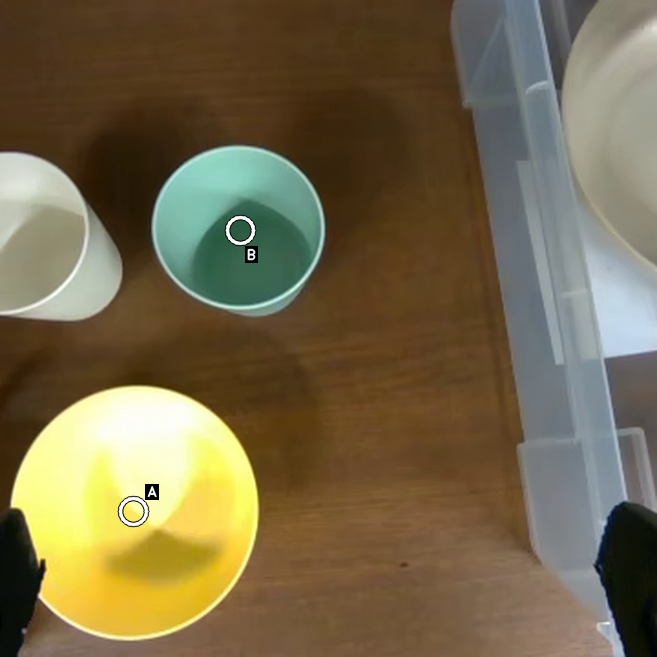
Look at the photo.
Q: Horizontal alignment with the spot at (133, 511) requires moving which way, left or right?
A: Left.
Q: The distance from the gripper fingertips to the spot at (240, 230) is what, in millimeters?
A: Around 276 mm.
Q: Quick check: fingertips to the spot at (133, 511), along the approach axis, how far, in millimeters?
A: Around 180 mm.
